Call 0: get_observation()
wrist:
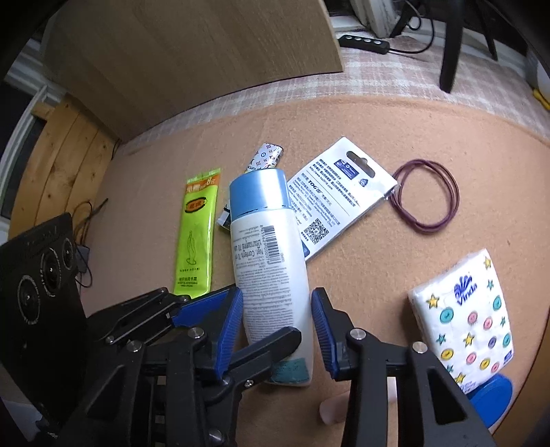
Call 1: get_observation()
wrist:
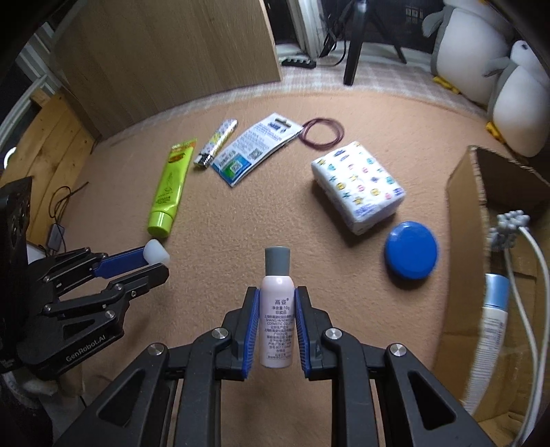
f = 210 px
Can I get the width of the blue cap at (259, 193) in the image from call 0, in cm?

My estimate is 3.8 centimetres.

